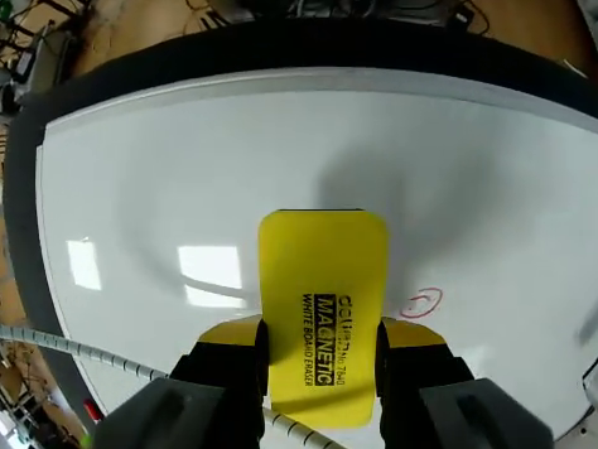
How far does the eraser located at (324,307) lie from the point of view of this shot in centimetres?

9.7 cm.

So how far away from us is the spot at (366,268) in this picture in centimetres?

9.5 cm.

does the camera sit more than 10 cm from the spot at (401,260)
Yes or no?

Yes.

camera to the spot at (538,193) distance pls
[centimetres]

14.4 cm.

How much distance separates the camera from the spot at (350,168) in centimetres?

15.7 cm.

